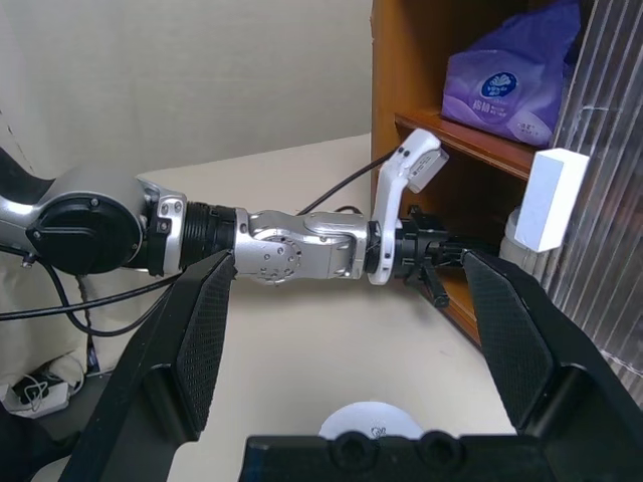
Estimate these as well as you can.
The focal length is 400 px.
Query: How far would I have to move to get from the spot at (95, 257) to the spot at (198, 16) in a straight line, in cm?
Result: About 71.3 centimeters.
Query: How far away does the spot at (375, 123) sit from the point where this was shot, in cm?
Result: Somewhere near 36.2 centimeters.
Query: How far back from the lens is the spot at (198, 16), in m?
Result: Maybe 0.792 meters.
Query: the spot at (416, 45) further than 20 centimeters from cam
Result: yep
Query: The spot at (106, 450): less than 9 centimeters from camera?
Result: yep
